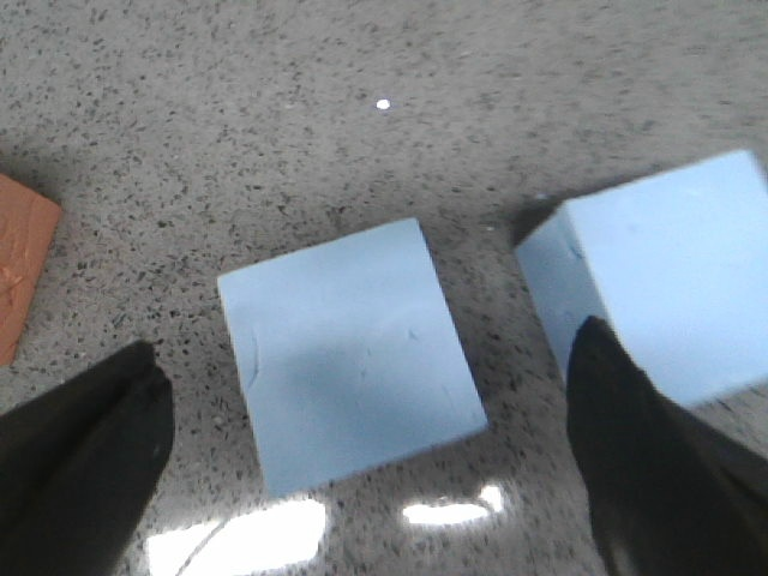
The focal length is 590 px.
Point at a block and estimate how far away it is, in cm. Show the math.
Position in the image: (660, 255)
Endpoints: (631, 184), (696, 404)
Size in the image = √((696 − 631)² + (404 − 184)²) = 229 px
Real size ≈ 6.1 cm
Distance from the camera = focal length × real size ÷ size in the image = 590 × 6.1 ÷ 229 = 15.7 cm
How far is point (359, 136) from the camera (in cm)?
23.1
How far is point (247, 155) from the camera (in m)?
0.227
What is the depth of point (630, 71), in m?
0.242
